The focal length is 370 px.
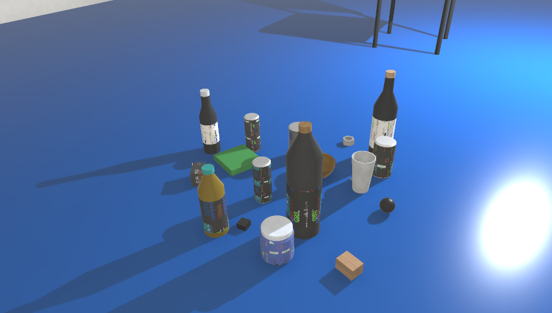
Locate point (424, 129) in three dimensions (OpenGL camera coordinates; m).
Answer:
(0.577, 0.105, -1.455)

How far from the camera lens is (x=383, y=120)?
3.925 feet

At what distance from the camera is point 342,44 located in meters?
2.493

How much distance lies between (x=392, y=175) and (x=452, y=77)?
100.2cm

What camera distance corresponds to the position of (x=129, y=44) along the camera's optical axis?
2.617 metres

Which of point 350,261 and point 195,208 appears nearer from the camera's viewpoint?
point 350,261

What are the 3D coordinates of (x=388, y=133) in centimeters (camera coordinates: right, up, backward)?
(36.7, 7.5, -121.9)

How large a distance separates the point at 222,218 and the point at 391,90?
64.9 cm

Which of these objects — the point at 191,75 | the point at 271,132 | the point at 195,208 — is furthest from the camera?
the point at 191,75

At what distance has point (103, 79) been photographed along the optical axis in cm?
202.4

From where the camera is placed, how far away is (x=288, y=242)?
2.835 ft

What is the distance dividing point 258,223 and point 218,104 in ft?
2.745

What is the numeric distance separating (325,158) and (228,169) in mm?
323

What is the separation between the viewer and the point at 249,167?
4.087 ft

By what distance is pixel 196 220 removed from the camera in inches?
40.93

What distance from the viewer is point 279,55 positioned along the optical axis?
7.576 feet

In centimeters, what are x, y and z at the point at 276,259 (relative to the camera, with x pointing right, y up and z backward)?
(0.2, -24.3, -88.0)

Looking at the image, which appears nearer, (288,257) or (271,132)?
(288,257)

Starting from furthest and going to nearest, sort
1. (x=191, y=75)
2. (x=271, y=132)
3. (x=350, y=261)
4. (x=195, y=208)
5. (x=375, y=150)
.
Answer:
(x=191, y=75)
(x=271, y=132)
(x=375, y=150)
(x=195, y=208)
(x=350, y=261)

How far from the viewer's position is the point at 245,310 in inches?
31.31

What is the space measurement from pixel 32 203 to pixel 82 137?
1.346 feet

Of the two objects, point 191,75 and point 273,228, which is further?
point 191,75

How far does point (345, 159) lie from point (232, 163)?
386mm
